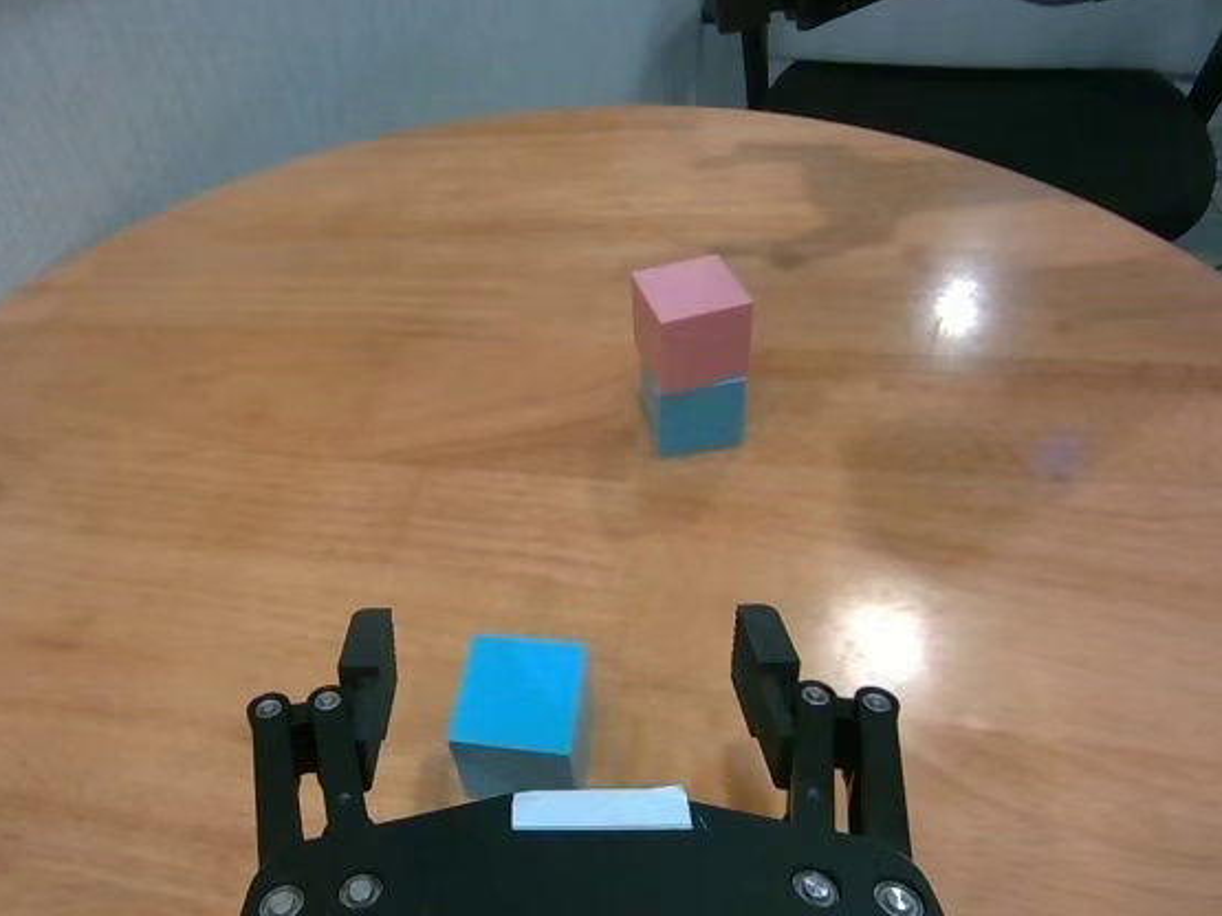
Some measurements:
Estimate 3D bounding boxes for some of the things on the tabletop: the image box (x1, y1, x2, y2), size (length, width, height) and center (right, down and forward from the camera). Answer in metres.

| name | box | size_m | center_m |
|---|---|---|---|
| blue cube | [641, 372, 746, 458] | [0.034, 0.014, 0.028] | [0.027, -0.013, 0.300] |

